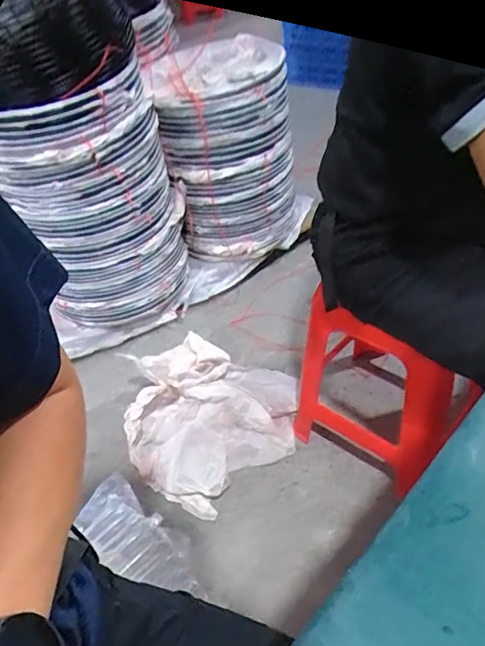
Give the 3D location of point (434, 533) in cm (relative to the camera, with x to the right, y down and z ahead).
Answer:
(12.2, 13.4, 32.0)

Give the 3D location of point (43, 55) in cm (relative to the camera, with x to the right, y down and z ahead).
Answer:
(-40.0, -53.7, 101.2)

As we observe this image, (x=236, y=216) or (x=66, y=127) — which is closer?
(x=66, y=127)

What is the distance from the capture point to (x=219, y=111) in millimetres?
1323

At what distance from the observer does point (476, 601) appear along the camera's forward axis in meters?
0.290

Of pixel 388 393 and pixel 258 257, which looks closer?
pixel 388 393

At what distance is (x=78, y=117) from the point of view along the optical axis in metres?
1.036

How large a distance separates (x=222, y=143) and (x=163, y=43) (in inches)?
17.36

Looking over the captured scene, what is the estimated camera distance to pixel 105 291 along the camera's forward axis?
1.378m

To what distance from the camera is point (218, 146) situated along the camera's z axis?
1304 millimetres

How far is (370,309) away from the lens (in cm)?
81.2

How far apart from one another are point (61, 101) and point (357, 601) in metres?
1.066

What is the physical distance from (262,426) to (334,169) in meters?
0.646

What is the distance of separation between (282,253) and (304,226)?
0.417 feet

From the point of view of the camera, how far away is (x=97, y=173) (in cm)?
113.7

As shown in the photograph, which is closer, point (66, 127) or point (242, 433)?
point (66, 127)

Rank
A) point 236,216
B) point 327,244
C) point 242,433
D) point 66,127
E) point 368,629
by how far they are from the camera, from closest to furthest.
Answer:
point 368,629, point 327,244, point 66,127, point 242,433, point 236,216

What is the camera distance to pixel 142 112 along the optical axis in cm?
114.6

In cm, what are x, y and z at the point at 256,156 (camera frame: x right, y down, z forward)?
(3.9, -46.0, 138.9)

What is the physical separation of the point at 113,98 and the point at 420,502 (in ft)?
3.453

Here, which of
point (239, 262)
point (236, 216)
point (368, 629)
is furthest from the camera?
point (239, 262)

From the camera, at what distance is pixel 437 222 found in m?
0.669

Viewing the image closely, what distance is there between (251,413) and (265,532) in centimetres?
27.0
